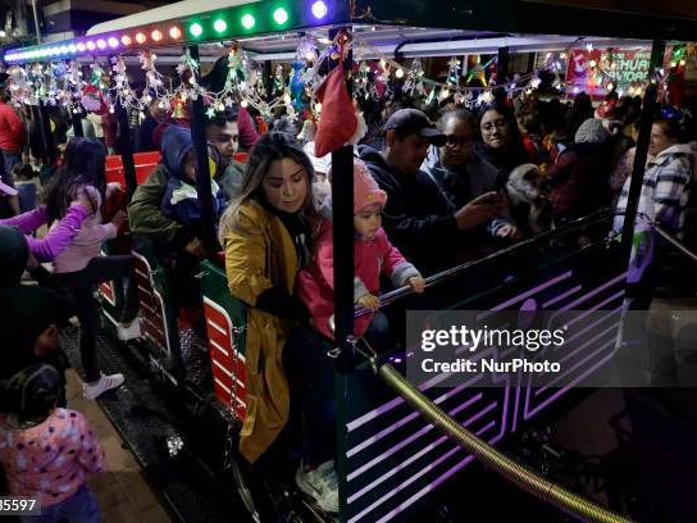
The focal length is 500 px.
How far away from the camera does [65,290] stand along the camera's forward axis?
335cm

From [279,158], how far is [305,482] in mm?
1540

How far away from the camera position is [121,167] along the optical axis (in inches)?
200

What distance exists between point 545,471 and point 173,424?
2.39 metres

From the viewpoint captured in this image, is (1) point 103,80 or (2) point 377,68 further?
(2) point 377,68

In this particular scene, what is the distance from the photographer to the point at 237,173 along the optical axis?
340cm

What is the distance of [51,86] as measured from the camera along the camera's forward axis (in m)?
4.00

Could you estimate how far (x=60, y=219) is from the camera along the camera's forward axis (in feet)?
10.6

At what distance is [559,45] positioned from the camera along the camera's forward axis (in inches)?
137

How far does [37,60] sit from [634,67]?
7624 millimetres

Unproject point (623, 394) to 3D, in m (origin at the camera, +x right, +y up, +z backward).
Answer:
(2.02, -0.98, -3.76)

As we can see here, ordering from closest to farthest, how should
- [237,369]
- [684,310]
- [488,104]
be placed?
[237,369] → [488,104] → [684,310]

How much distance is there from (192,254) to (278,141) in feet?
3.89

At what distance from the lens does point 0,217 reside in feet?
14.0

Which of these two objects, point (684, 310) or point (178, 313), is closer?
point (178, 313)

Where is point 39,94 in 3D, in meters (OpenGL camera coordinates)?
(-2.57, 1.39, -4.11)

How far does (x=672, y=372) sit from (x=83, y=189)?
4.52 m

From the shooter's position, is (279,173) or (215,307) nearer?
(279,173)

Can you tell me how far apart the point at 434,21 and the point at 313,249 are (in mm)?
1103

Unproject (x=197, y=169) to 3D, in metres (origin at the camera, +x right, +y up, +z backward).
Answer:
(-0.81, 0.49, -2.68)

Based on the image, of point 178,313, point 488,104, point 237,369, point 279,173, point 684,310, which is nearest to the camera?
point 279,173

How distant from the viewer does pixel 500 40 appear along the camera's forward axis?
3583 mm

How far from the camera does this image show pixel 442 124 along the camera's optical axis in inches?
120
